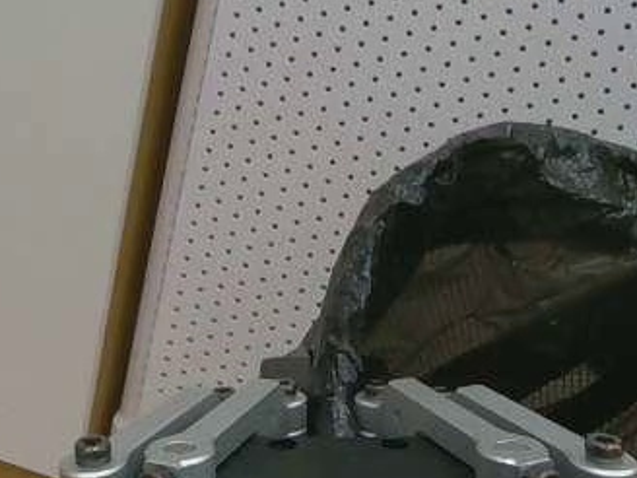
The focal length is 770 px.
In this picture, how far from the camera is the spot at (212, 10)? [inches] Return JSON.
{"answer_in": 23.9}

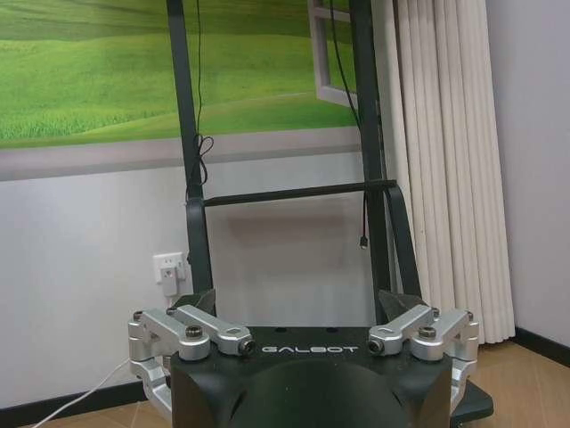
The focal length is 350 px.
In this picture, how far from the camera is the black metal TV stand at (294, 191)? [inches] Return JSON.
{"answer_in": 31.6}

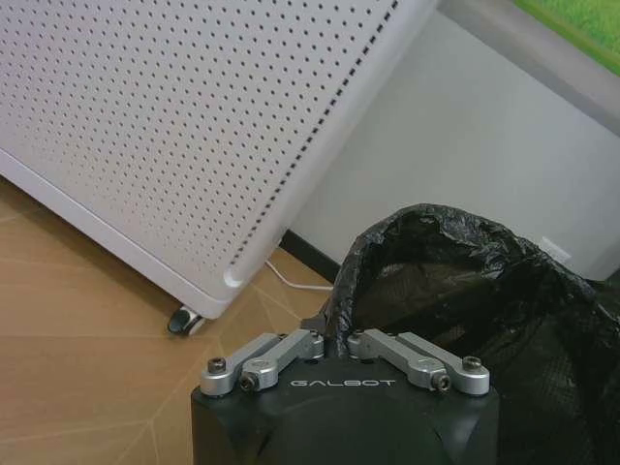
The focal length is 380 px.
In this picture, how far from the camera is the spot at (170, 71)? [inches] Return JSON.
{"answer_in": 19.8}

